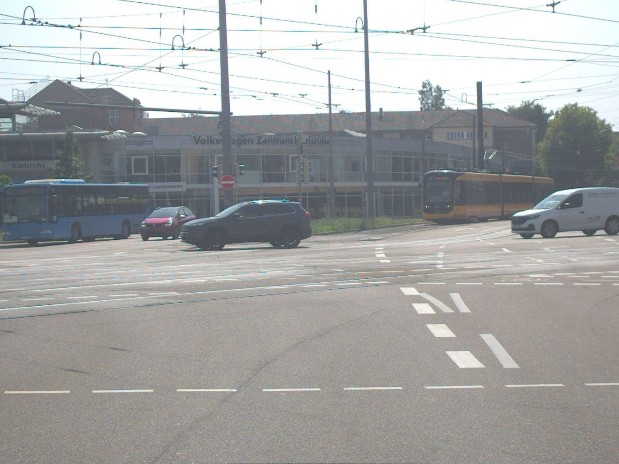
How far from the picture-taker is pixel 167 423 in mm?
9327

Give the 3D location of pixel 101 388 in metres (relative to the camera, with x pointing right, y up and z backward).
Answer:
(-1.77, -1.33, -11.28)

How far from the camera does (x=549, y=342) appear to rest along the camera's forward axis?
15.1 m

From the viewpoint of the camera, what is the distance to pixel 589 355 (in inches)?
542

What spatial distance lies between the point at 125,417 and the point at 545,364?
492cm

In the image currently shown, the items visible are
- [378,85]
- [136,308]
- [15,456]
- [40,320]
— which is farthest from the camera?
[378,85]

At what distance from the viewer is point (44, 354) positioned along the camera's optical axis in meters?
13.7

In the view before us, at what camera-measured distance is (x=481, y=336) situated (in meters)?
15.9

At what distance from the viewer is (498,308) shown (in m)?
19.3

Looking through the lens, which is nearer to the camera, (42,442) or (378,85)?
(42,442)

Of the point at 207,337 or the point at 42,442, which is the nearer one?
the point at 42,442

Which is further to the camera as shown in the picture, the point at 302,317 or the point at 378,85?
the point at 378,85

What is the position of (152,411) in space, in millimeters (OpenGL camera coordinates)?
(-1190, -1354, -10039)

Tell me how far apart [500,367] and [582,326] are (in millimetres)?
4092

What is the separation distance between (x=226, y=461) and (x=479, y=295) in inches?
536

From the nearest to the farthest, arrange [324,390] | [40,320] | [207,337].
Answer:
[324,390]
[207,337]
[40,320]

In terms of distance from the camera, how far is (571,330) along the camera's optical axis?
16.3m

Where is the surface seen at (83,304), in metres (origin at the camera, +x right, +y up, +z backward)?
(-3.42, -1.09, -20.08)

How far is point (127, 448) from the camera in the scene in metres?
8.54

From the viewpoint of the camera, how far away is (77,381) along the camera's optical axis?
38.5 feet

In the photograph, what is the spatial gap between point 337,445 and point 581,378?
13.2 ft

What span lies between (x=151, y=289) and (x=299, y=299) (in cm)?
434

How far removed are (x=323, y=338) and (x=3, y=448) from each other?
7.33 m
